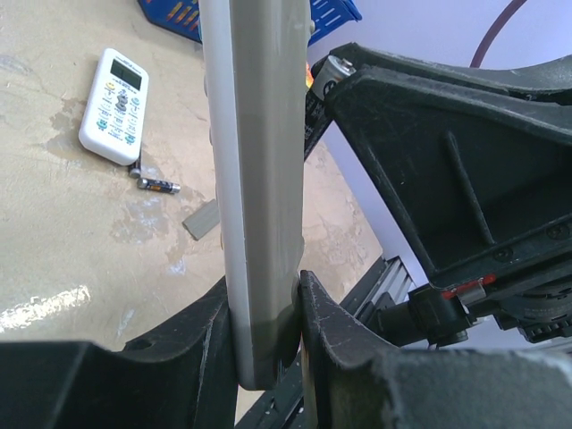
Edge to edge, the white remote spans 1.9 in.
